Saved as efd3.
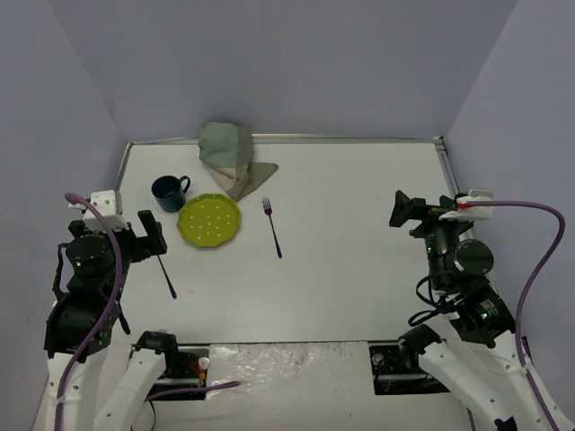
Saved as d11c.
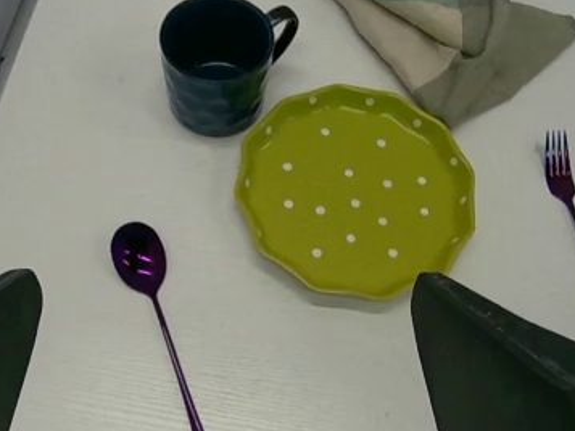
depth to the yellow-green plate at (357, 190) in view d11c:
0.51 meters
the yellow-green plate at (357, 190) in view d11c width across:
0.19 meters
